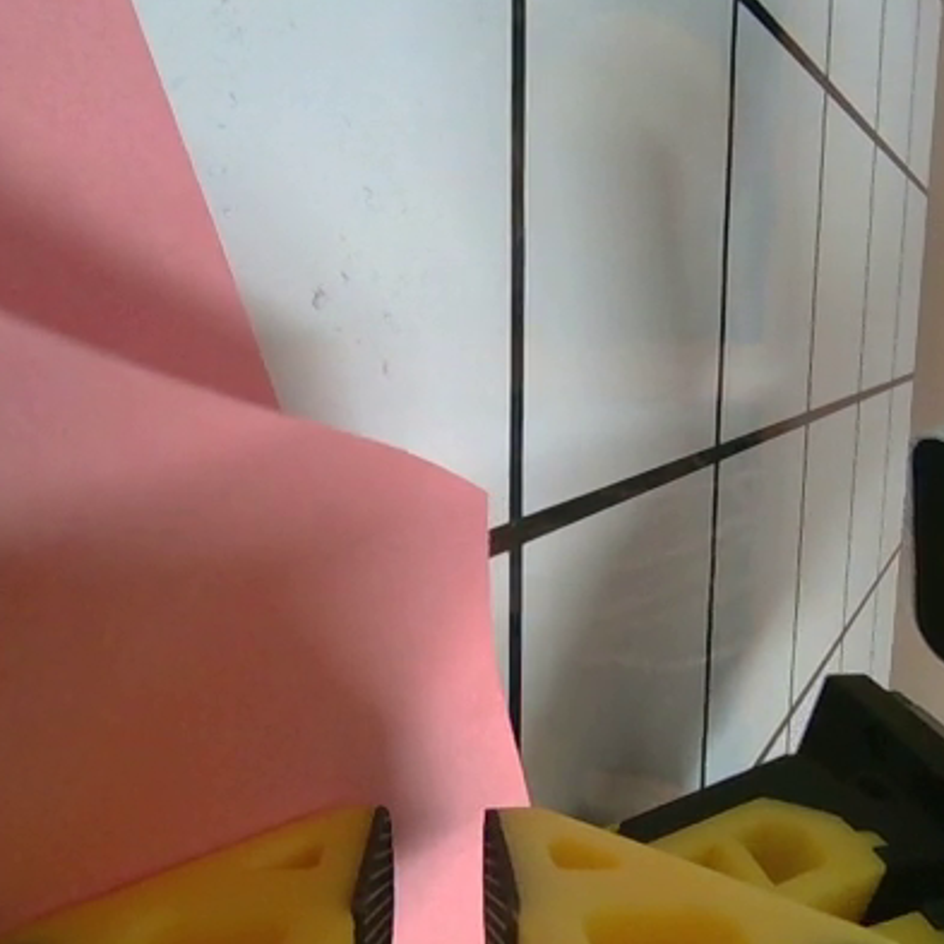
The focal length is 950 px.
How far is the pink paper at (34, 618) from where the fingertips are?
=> Distance from the claw tips to the pink paper at (34, 618) is estimated at 5.0cm.
